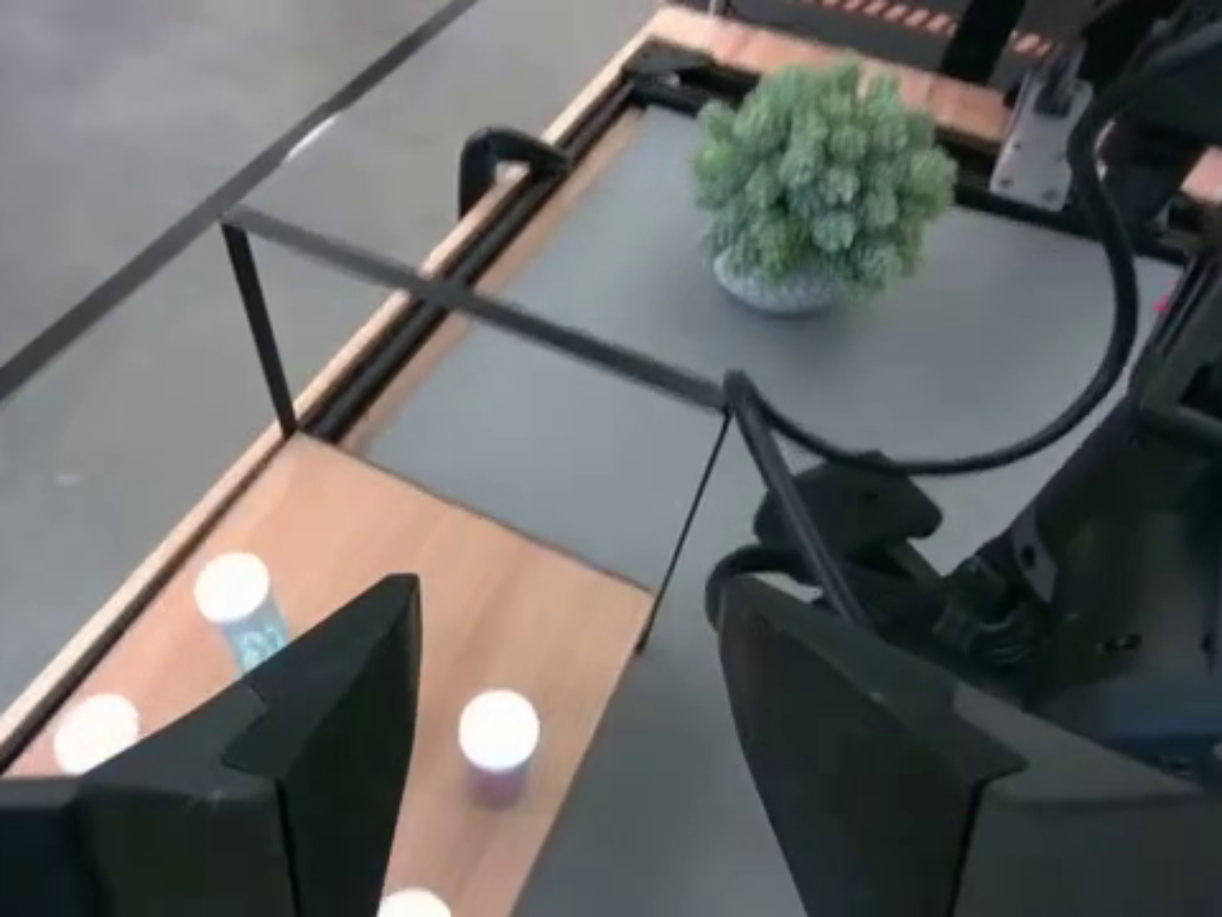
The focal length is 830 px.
Is the plant small enough across to fit a 200 mm opening? Answer: yes
How wide must the gripper open to fit around the round white cap at (232,582)? Measure in mm. No need to be exact. Answer: 26 mm
How far away does the plant sit from the point where this was shot? Measure in mm. No need to be exact. Answer: 440 mm
How far from the camera would you say the round white cap at (232,582) is? Measure in mm. No need to be exact. Answer: 300 mm
